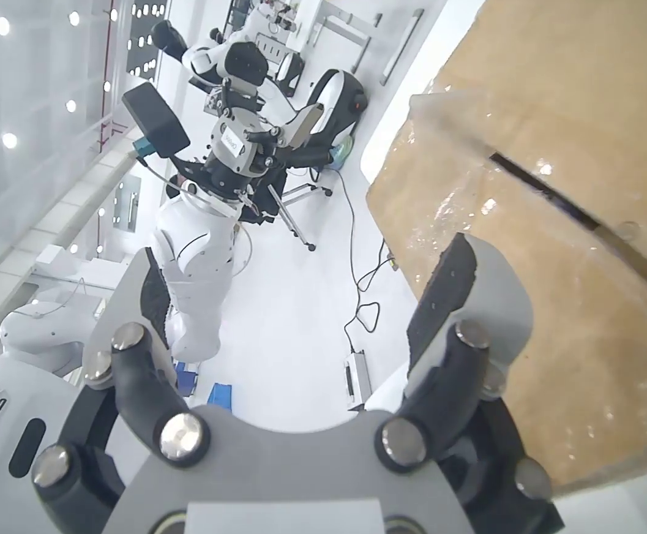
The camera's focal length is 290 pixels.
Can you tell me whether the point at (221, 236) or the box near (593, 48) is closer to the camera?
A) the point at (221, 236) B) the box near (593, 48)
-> B
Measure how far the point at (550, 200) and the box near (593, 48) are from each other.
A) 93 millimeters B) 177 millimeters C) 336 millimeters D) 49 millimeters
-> A
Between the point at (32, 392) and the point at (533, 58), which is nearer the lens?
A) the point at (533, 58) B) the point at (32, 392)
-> A
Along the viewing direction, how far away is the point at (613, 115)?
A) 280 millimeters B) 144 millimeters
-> B
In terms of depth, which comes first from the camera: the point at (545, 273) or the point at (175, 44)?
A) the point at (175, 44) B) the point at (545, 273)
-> B
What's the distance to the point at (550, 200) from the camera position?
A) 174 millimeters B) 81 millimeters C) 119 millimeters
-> A
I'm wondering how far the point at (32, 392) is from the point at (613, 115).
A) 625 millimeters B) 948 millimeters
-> A
